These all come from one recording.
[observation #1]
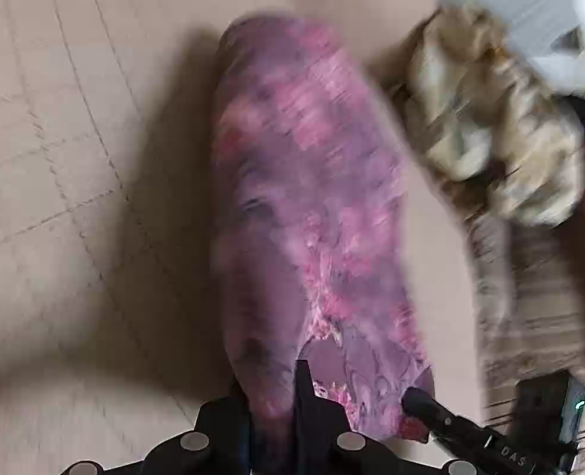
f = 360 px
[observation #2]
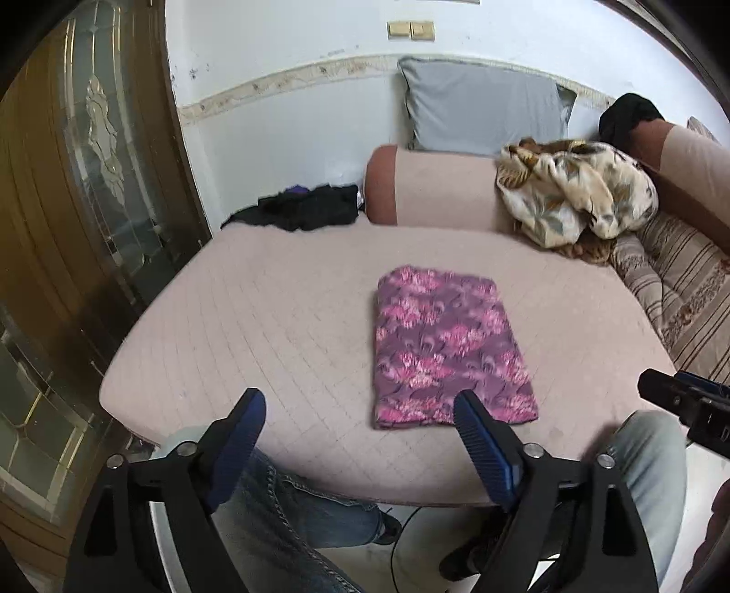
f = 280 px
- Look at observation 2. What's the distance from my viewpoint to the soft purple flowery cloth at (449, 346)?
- From the lens, the soft purple flowery cloth at (449, 346) is about 40.2 centimeters away.
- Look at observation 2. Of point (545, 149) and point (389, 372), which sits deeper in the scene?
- Of point (545, 149) and point (389, 372), the more distant from the viewpoint is point (545, 149).
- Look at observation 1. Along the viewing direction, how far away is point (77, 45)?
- The image puts point (77, 45) at a depth of 19.2 centimeters.
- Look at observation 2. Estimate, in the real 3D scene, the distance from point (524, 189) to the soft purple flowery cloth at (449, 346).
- distance from point (524, 189) to the soft purple flowery cloth at (449, 346) is roughly 60.9 centimeters
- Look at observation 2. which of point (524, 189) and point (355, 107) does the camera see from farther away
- Of point (524, 189) and point (355, 107), the camera is farther from point (355, 107).
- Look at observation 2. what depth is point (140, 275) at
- From the lens, point (140, 275) is about 92.1 centimeters away.
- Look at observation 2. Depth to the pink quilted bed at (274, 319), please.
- As far as I can tell, the pink quilted bed at (274, 319) is 52.9 centimeters from the camera.
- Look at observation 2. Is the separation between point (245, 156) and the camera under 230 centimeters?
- yes
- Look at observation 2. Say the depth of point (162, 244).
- The distance from the camera to point (162, 244) is 103.4 centimeters.
